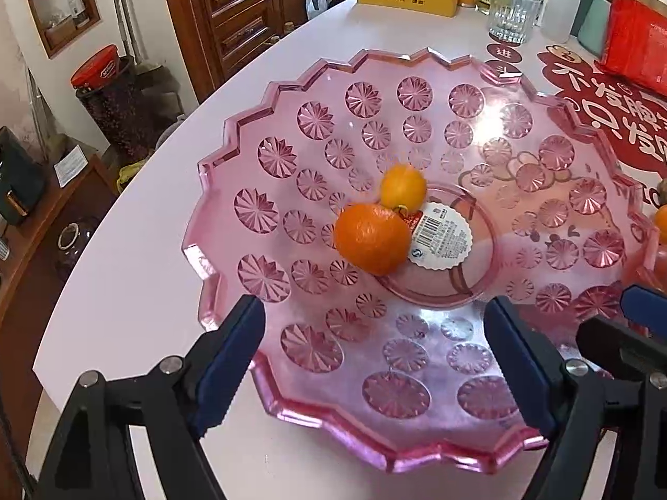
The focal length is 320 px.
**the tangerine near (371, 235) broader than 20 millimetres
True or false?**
true

